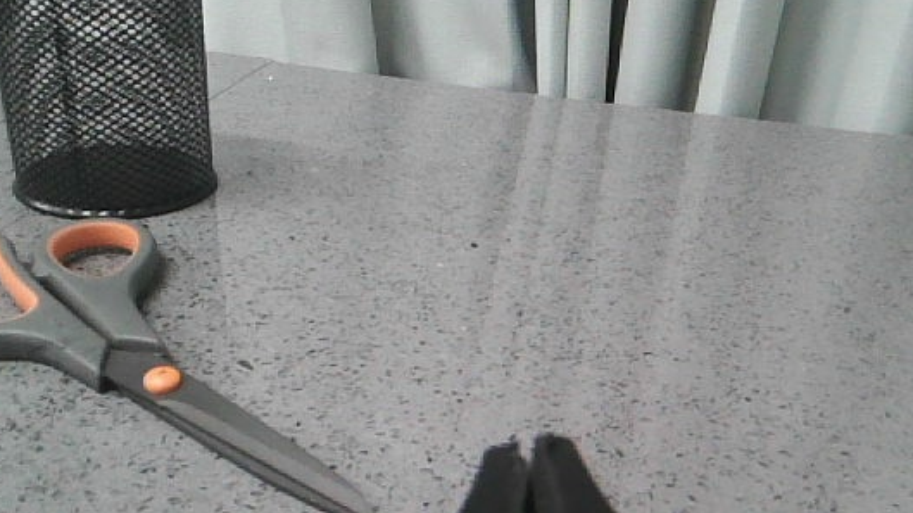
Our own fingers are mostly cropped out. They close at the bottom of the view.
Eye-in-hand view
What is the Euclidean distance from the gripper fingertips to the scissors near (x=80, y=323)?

20.4 centimetres.

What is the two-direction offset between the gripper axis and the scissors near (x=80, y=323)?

13.9 centimetres left; 3.6 centimetres down.

